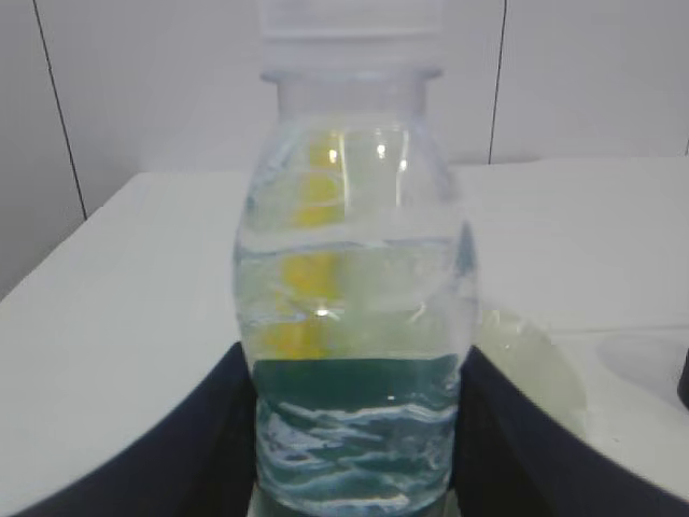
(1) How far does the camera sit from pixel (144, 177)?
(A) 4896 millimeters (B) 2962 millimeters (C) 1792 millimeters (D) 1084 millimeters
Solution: (D) 1084 millimeters
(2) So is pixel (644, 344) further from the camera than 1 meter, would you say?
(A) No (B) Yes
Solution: (A) No
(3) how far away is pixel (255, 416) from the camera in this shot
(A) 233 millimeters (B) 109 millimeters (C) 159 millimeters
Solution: (B) 109 millimeters
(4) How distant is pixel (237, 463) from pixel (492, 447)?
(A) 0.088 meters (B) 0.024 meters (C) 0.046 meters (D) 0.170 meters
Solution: (C) 0.046 meters
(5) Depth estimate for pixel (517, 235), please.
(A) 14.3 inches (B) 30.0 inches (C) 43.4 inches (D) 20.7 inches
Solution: (B) 30.0 inches
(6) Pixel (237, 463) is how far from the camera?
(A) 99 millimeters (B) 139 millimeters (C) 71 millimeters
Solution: (A) 99 millimeters
